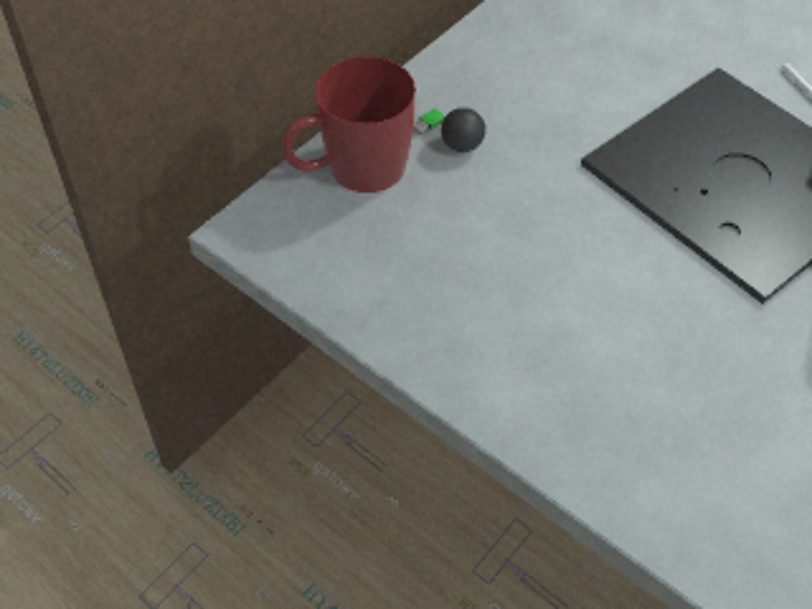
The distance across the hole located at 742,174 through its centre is 0.054 m.
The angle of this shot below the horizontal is 54°.
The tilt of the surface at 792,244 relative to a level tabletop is 0°.
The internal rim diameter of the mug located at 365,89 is 0.086 m.
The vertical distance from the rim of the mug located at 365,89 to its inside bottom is 0.092 m.
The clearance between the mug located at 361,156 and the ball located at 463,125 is 0.033 m.
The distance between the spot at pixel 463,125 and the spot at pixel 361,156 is 0.110 m.
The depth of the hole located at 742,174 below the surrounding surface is 0.004 m.
